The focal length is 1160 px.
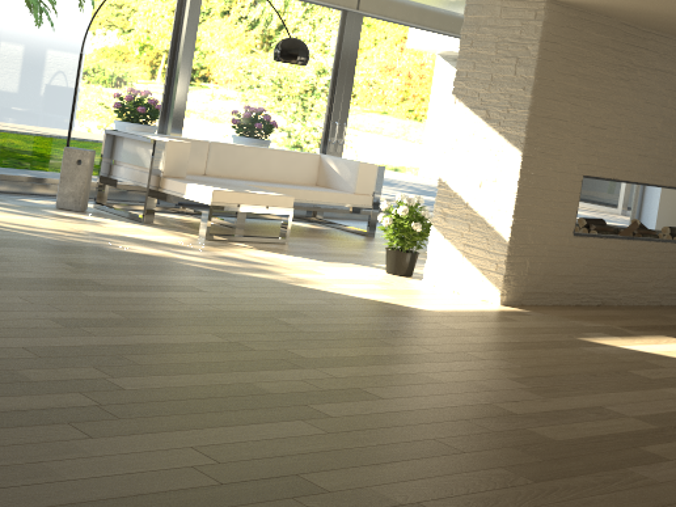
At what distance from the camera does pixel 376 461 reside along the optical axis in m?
3.62

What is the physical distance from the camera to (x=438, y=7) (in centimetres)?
1208

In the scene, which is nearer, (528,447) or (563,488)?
(563,488)

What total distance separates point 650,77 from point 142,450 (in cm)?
561

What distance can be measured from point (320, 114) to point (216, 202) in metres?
3.21

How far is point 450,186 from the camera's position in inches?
302

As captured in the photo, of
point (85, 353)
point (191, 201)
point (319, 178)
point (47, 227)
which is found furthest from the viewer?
point (319, 178)

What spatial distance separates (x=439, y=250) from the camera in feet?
25.4

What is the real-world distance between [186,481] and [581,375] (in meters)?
2.73

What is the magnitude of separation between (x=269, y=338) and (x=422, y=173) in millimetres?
7441

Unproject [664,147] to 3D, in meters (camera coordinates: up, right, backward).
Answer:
(0.76, 2.35, -8.24)

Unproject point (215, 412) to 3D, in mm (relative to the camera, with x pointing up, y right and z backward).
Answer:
(-518, -401, -3923)

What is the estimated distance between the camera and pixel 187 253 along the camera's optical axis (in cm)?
760

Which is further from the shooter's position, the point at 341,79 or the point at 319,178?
the point at 341,79

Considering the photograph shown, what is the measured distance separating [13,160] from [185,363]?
5.51 meters

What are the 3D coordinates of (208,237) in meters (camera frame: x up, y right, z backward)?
(0.12, -0.92, -8.43)

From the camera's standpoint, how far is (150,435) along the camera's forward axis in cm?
356

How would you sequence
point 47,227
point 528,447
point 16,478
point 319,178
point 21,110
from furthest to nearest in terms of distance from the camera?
point 319,178
point 21,110
point 47,227
point 528,447
point 16,478

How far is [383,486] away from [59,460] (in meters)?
0.90

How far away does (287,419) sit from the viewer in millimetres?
3949

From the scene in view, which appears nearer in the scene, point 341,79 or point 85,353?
point 85,353

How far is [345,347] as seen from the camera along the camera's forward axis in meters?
5.29

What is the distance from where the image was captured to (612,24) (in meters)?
7.58
